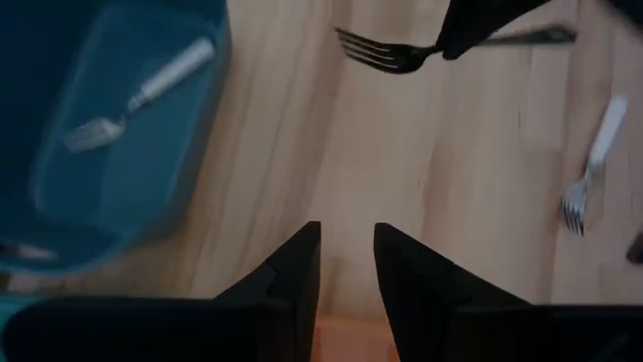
the handle at pixel (617, 109) ahead of fingertips along the gripper's pointing direction:
26 centimetres
the dark fork L-R distance from jaws:
right 4 centimetres
forward fingertip travel left to the teal bin at pixel (98, 200):
19 centimetres
finger alignment to the handle at pixel (617, 109):
right 31 centimetres, then up 1 centimetre
the dark fork depth estimate:
21 centimetres
lateral gap from the gripper to the teal bin at pixel (98, 200):
left 23 centimetres
